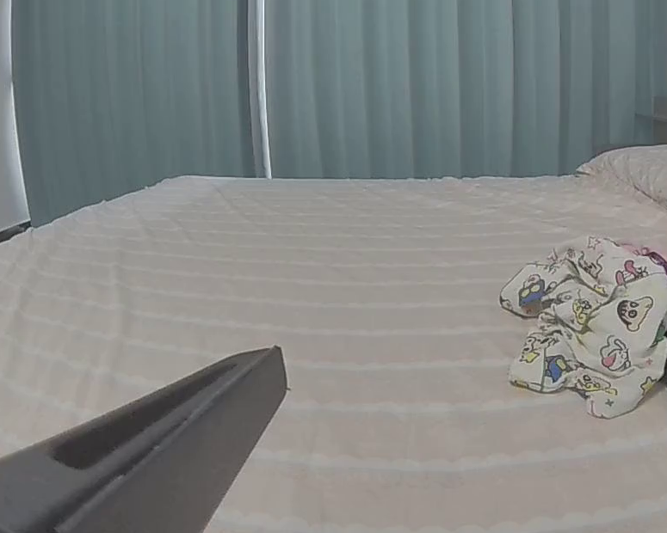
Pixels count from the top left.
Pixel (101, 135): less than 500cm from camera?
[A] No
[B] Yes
[B]
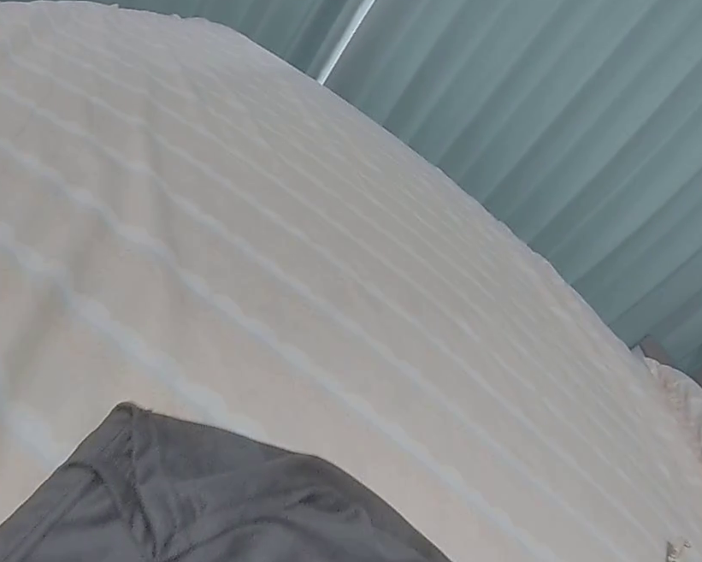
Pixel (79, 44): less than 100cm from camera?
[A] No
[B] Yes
[B]
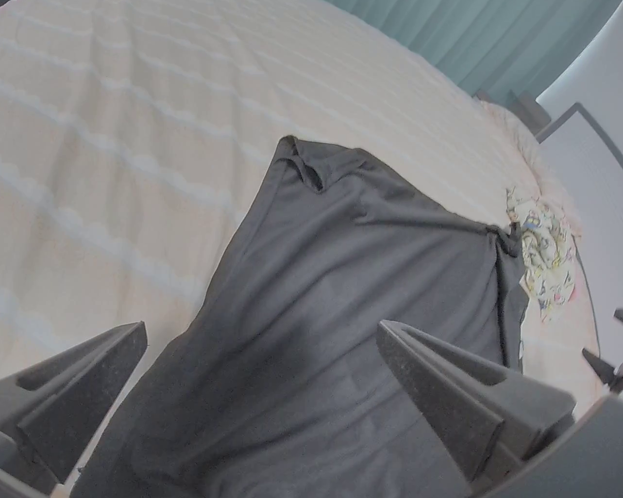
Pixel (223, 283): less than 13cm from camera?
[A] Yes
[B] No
[B]
